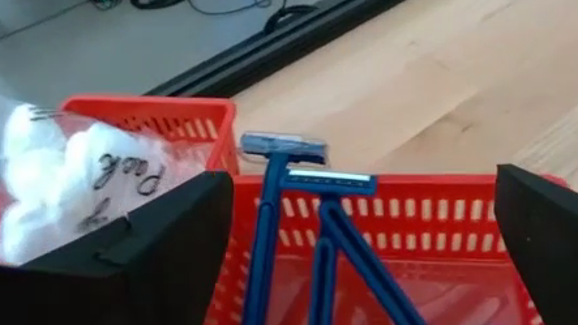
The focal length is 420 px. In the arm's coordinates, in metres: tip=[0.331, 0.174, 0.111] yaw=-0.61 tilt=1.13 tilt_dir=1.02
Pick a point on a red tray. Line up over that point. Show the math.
Red tray: pixel (425, 225)
Going straight down, the gripper lands at: (373, 297)
Offset right in the image ≈ 0.026 m
Offset up in the image ≈ 0.032 m
Image right, in the arm's axes = (cos(yaw), sin(yaw)) = (cos(-0.61), sin(-0.61)) = (0.820, -0.573)
Image up, in the arm's axes = (-sin(yaw), cos(yaw)) = (0.573, 0.820)
Move = offset right · image right + offset up · image up = 0.026 · (0.820, -0.573) + 0.032 · (0.573, 0.820) = (0.040, 0.011) m
New position = tip + move = (0.331, 0.174) + (0.040, 0.011) = (0.371, 0.185) m
Length of the move = √(0.040² + 0.011²) = 0.041 m
Already lined up (within 0.02 m)? 0.041 ≥ 0.02, so no
